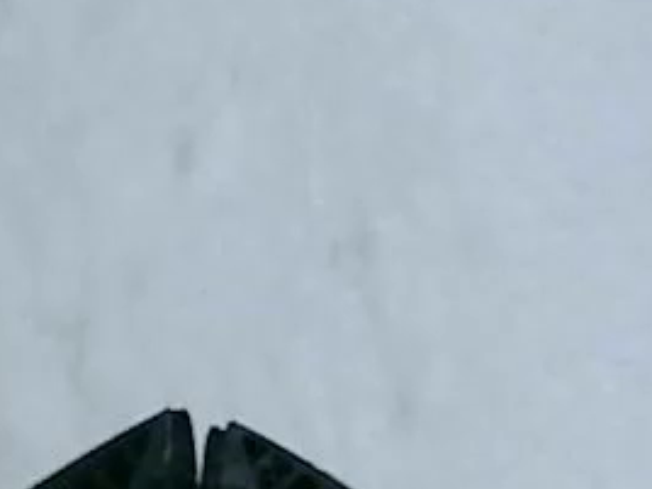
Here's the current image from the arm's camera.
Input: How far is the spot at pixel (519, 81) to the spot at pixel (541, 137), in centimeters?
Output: 1.5 cm
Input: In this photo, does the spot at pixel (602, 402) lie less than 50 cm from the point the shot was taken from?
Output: yes
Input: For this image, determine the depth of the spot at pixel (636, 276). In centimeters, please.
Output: 24.4 cm
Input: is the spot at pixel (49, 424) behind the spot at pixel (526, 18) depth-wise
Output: no
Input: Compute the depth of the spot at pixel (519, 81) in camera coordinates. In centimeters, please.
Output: 26.3 cm
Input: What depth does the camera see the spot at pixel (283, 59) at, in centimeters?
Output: 25.7 cm
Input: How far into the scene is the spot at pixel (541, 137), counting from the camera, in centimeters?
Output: 25.7 cm
